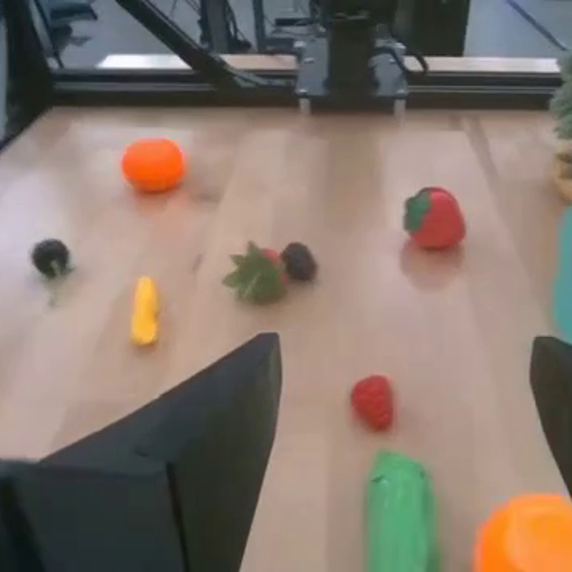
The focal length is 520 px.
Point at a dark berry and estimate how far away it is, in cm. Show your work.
Pixel: (299, 261)
Edge pixels: (285, 248), (314, 277)
Size in pixels = sqrt((314 - 285)^2 + (277 - 248)^2) = 41 px
Real size ≈ 2.8 cm
Distance = focal length * real size / size in pixels = 520 * 2.8 / 41 = 35.5 cm
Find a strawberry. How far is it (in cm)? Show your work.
Pixel: (374, 390)
Edge pixels: (372, 375), (372, 428)
Size in pixels = 428 - 375 = 53 px
Real size ≈ 2.7 cm
Distance = focal length * real size / size in pixels = 520 * 2.7 / 53 = 26.5 cm
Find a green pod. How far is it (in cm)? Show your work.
Pixel: (398, 494)
Edge pixels: (367, 512), (434, 510)
Size in pixels = sqrt((434 - 367)^2 + (512 - 510)^2) = 67 px
Real size ≈ 2.8 cm
Distance = focal length * real size / size in pixels = 520 * 2.8 / 67 = 21.7 cm
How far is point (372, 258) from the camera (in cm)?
38.4
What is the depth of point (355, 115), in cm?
58.7
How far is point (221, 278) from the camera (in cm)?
36.3
